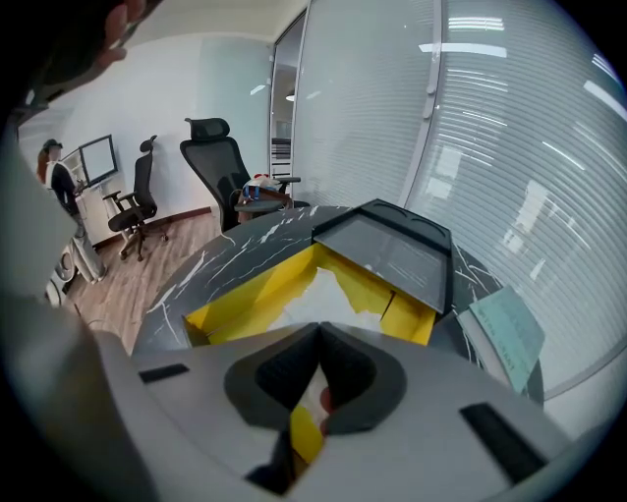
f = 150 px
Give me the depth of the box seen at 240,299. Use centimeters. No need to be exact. 17 cm
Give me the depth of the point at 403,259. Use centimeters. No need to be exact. 20 cm
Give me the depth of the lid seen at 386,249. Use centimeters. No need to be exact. 22 cm
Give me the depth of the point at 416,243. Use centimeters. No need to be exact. 23 cm
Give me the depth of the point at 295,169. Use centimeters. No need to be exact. 119 cm
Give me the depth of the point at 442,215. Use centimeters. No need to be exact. 40 cm
